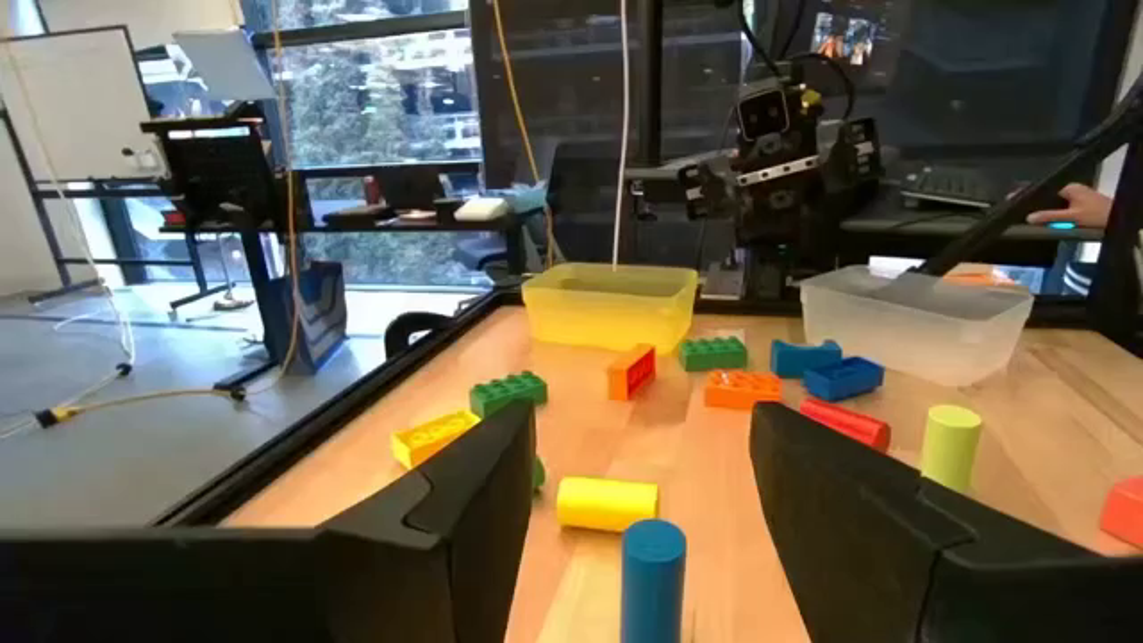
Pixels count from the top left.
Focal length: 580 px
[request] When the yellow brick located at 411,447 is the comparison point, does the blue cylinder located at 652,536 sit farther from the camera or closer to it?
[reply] closer
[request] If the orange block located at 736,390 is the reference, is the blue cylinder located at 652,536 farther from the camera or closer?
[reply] closer
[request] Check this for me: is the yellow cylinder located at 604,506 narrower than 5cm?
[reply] yes
